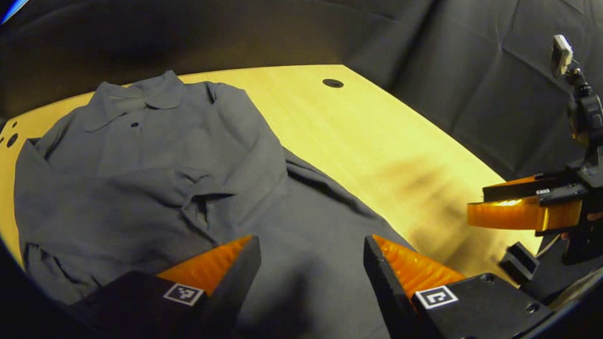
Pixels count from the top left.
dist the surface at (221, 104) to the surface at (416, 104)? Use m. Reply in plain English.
Straight-line distance, the surface at (221, 104) to the surface at (416, 104): 0.542 m.
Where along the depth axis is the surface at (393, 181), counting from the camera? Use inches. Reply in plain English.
Seen from the camera, the surface at (393, 181) lies at a depth of 11.9 in.
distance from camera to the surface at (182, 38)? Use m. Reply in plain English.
The surface at (182, 38) appears at a camera distance of 0.333 m.
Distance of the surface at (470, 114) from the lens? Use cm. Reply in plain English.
In camera coordinates, the surface at (470, 114) has a depth of 57.1 cm.
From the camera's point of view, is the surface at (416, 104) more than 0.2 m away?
yep
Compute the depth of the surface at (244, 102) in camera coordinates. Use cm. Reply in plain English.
In camera coordinates, the surface at (244, 102) has a depth of 34.7 cm.
